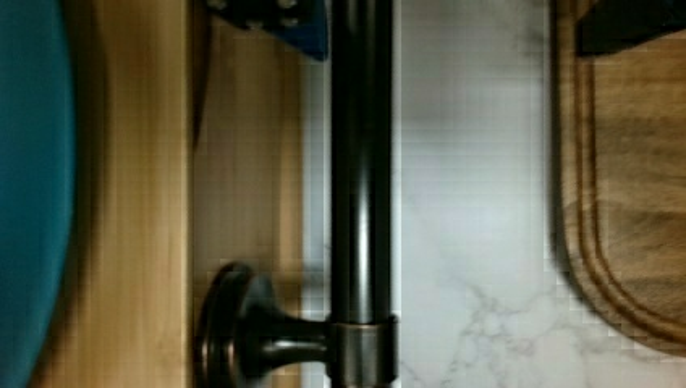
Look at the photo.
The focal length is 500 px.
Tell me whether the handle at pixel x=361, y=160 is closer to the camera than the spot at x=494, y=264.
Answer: Yes
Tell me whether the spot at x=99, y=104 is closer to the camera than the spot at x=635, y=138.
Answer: Yes
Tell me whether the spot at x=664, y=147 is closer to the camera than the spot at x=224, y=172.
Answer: No
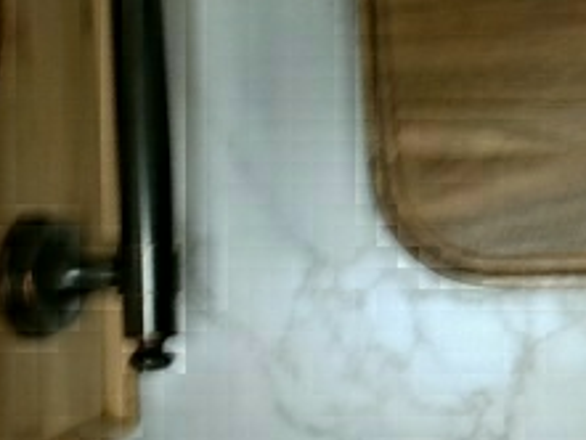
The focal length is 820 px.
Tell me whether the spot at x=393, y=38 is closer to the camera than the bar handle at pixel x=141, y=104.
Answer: No
